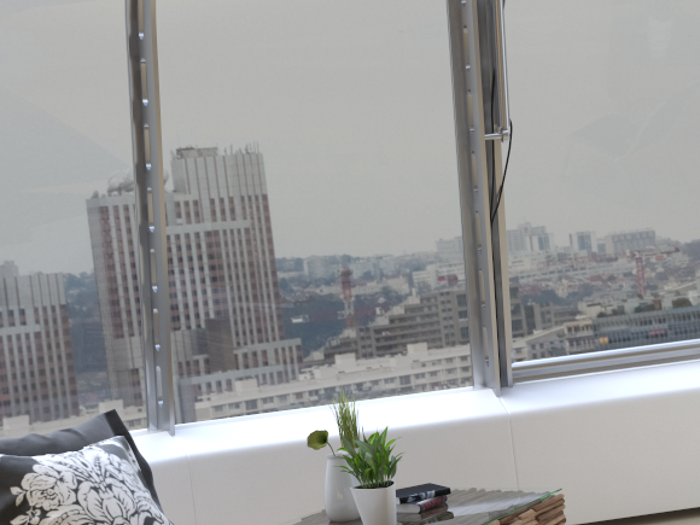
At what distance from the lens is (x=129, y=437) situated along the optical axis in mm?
3780

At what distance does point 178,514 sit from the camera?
494 cm

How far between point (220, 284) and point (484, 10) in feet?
6.04

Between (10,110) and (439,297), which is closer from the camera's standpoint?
(10,110)

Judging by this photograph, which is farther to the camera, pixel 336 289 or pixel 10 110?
pixel 336 289

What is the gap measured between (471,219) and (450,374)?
84cm

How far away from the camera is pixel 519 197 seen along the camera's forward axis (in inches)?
213

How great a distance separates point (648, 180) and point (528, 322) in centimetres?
95

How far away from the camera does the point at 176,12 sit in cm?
506

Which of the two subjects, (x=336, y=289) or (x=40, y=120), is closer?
(x=40, y=120)

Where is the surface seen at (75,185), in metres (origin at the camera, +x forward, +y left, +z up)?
(5.02, 1.27, 0.36)

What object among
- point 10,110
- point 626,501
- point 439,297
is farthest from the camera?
point 439,297

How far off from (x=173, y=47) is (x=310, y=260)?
1.21m

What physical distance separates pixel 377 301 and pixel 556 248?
0.97 m

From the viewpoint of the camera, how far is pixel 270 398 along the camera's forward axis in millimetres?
5538

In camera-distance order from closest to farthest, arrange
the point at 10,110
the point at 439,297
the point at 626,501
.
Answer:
1. the point at 10,110
2. the point at 626,501
3. the point at 439,297

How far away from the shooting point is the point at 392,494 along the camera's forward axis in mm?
3823

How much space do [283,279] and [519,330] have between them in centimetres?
127

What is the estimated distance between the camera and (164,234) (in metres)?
5.01

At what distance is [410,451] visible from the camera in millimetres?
5068

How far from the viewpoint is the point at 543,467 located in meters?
5.11

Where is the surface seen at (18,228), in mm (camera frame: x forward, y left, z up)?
(4895, 1496, 150)

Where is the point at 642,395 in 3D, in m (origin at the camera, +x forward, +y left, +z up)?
(5.17, -1.43, -0.65)
